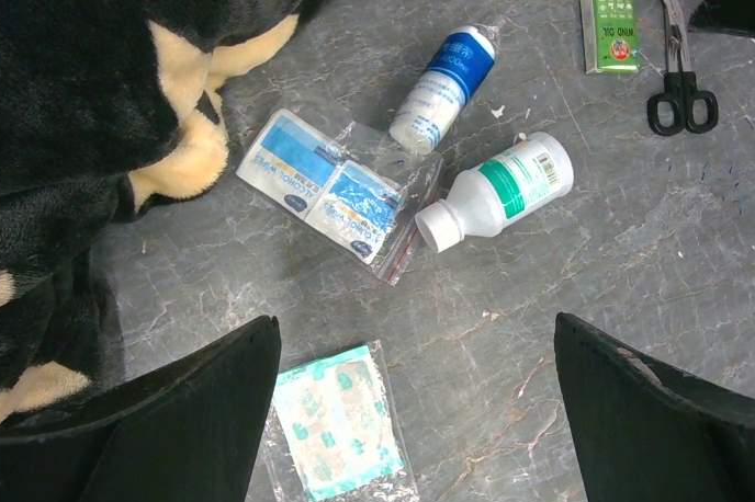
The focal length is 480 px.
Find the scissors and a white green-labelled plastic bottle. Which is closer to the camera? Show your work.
Scissors: at (679, 93), depth ≈ 36.3 cm
White green-labelled plastic bottle: at (499, 191), depth ≈ 28.6 cm
Depths: 28.6 < 36.3
Closer to the camera: white green-labelled plastic bottle
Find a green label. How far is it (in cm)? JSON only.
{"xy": [616, 21], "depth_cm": 33.0}
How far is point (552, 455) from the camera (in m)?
0.349
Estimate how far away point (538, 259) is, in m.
0.342
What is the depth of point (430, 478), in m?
0.328
